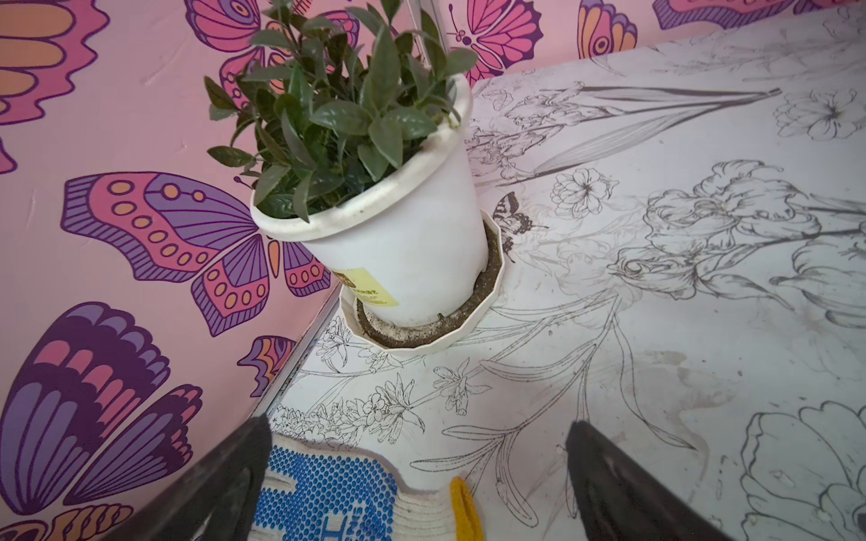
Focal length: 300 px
TCP-closest the blue-dotted glove at (327,486) or the white flowerpot at (402,263) - The white flowerpot
